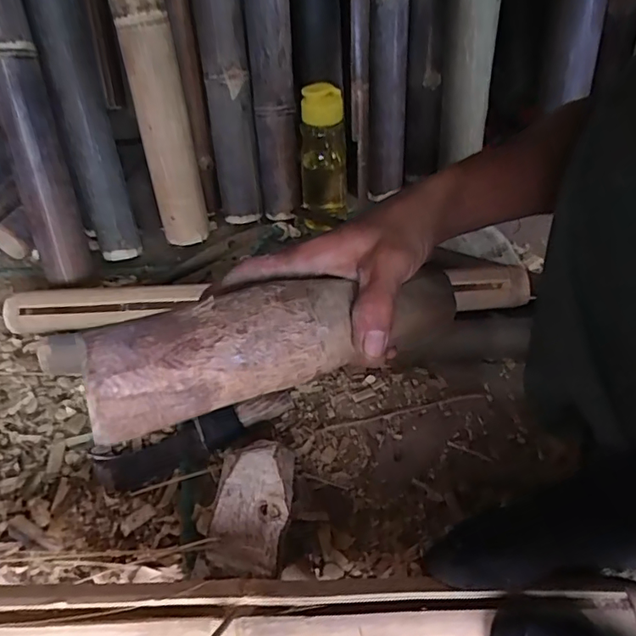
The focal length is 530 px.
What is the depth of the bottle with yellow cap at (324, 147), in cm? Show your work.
Opposite edges: (320, 81), (324, 230)
Real size ≈ 22.5 cm
Size in pixels = √((324 - 320)² + (230 - 81)²) = 149 px
Distance from the camera = focal length × real size / size in pixels = 530 × 22.5 / 149 = 80.0 cm
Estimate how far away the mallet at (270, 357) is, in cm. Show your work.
Opposite edges: (86, 393), (452, 286)
Real size ≈ 23.9 cm
Size in pixels = √((452 - 86)² + (393 - 286)²) = 381 px
Distance from the camera = focal length × real size / size in pixels = 530 × 23.9 / 381 = 33.2 cm
